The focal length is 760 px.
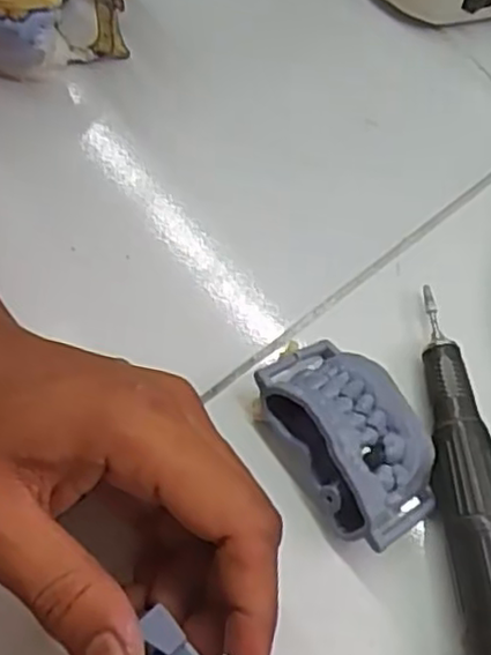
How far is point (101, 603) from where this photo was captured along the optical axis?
227mm

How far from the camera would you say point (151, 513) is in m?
0.27

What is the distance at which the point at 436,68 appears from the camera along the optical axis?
0.39m

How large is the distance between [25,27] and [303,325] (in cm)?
17.4

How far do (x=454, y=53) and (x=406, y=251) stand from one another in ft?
0.39

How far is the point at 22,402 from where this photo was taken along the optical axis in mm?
241

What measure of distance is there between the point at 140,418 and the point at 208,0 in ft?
1.03

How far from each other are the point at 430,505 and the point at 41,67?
10.00 inches

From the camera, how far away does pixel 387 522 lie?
0.937 feet

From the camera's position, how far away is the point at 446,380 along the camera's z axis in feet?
1.02

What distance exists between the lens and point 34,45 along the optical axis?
1.091 feet

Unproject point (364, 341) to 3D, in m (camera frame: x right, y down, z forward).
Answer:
(0.053, 0.006, 0.338)

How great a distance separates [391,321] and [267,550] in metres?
0.14

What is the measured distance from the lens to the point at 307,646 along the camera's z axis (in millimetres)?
290

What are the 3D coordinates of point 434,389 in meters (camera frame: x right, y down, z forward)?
(0.078, 0.025, 0.312)

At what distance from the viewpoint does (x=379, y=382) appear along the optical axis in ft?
0.99

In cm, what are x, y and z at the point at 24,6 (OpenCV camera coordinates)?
(-9.2, -13.4, 31.7)

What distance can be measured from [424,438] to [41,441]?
0.486 ft
